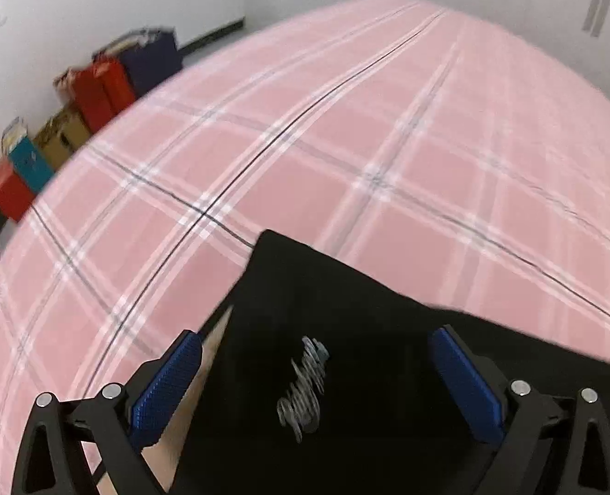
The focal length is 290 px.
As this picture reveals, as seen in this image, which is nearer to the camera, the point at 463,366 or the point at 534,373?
the point at 463,366

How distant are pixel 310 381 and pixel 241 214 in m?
0.114

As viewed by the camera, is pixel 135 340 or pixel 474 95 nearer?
pixel 135 340

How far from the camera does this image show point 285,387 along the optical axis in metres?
0.126

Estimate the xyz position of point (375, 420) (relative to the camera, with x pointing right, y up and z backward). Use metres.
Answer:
(0.033, -0.083, -0.115)

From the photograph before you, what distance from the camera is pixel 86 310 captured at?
0.151 metres

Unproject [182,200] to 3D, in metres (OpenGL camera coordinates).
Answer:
(-0.090, 0.034, -0.193)

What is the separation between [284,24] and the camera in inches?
15.63

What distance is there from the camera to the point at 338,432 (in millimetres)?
113

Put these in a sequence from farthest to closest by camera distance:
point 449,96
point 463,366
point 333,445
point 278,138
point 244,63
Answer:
point 244,63 → point 449,96 → point 278,138 → point 333,445 → point 463,366

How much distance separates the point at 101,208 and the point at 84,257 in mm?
46

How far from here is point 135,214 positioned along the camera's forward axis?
7.40 inches

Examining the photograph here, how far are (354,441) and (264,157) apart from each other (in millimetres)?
199

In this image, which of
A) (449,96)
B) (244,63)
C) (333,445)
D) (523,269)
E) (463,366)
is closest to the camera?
(463,366)

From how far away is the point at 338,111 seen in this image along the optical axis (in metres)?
0.244

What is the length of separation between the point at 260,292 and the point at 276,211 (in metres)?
0.060

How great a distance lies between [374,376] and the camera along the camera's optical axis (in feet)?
0.413

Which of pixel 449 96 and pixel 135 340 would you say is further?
pixel 449 96

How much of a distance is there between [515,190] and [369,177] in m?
0.138

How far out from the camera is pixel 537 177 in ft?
0.679

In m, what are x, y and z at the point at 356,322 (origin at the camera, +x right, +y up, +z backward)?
(0.026, -0.038, -0.139)

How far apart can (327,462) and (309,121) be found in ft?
0.818

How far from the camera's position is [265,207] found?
0.618 ft
